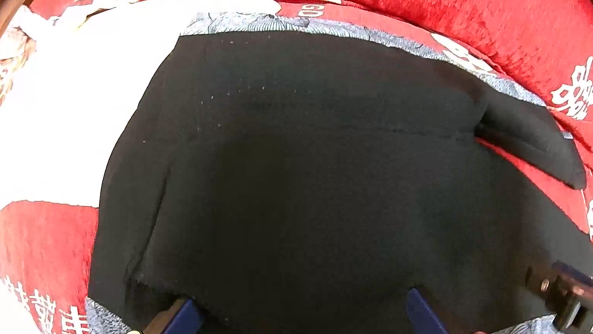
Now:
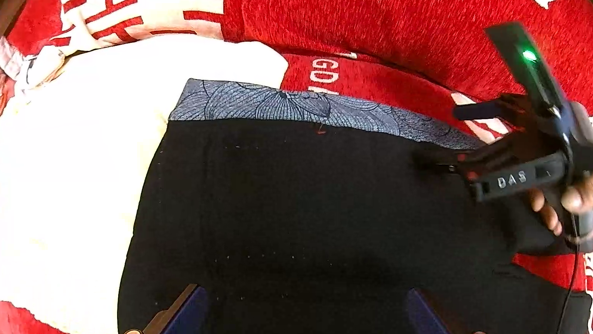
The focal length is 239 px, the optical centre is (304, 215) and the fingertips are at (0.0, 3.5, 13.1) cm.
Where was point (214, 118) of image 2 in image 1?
[215, 32]
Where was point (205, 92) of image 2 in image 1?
[210, 18]
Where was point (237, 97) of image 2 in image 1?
[234, 19]
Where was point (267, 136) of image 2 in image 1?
[256, 38]
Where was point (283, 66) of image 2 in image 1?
[277, 8]
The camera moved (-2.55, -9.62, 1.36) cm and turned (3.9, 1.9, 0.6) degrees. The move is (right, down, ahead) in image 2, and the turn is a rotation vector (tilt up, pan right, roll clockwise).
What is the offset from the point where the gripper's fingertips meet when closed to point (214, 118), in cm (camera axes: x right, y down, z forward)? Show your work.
In image 1: (215, 32)
Lens distortion: too large to triangulate
Depth by eye ≈ 17.5 cm
Right of the camera ≈ -7.4 cm
Down from the camera ≈ -8.0 cm
From the fingertips = (right, down, depth) − fingertips = (-7.4, -8.0, 17.5) − (0.0, 3.5, 13.1) = (-7.4, -11.5, 4.4) cm
Between the fingers? no
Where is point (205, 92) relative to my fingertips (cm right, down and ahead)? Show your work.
In image 1: (210, 18)
Lens distortion: too large to triangulate
Depth by eye ≈ 18.2 cm
Right of the camera ≈ -8.9 cm
Down from the camera ≈ -11.1 cm
From the fingertips = (right, down, depth) − fingertips = (-8.9, -11.1, 18.2) − (0.0, 3.5, 13.1) = (-8.9, -14.6, 5.1) cm
Between the fingers? no
